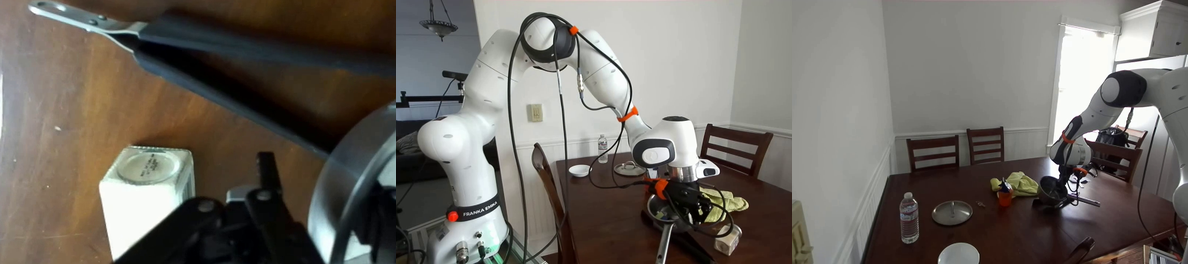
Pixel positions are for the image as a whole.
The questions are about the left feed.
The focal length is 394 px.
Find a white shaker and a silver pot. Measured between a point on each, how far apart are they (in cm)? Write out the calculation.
White shaker: pixel (147, 202), depth ~ 20.0 cm
Silver pot: pixel (346, 169), depth ~ 15.4 cm
Difference across the image ~ 9.0 cm
Depth difference = 20.0 - 15.4 = 4.6 cm
Total distance = sqrt(difference across the image**2 + depth difference**2) = sqrt(9.0**2 + 4.6**2) = 10.1 cm
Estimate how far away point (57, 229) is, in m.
0.273
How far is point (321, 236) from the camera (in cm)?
15.3
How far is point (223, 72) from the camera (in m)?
0.201
